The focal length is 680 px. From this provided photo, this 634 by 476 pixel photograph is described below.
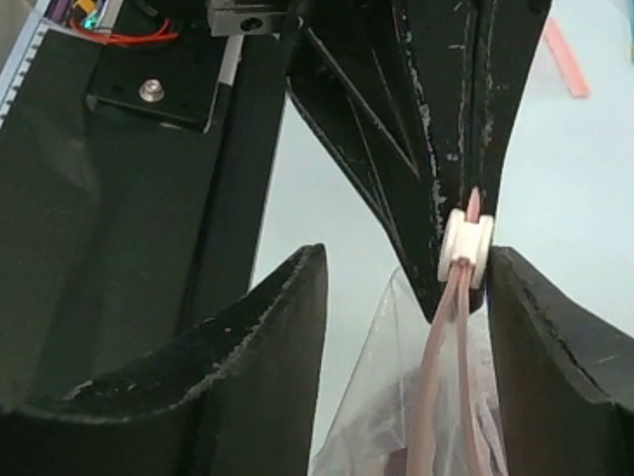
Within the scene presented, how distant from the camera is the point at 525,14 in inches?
5.50

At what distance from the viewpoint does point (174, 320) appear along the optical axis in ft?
1.279

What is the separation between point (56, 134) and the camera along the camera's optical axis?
419mm

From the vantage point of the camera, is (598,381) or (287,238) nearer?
(598,381)

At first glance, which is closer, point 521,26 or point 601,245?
point 521,26

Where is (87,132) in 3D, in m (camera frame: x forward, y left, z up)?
(0.424, 0.136, 0.065)

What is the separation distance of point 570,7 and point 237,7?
0.518 metres

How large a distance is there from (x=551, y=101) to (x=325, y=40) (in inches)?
16.64

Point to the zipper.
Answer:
(426,407)

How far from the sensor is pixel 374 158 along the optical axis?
0.175m

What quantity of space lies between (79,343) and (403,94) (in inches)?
10.87

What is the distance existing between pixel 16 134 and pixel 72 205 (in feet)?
0.179

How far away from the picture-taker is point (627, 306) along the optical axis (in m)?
0.467

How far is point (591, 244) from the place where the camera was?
1.586 ft

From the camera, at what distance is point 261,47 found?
0.489 metres

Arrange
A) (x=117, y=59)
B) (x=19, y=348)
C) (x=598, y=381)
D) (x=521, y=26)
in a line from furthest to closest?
(x=117, y=59)
(x=19, y=348)
(x=521, y=26)
(x=598, y=381)

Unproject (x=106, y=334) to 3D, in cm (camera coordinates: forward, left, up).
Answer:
(37.8, 11.0, -4.8)

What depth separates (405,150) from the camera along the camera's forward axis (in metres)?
0.161
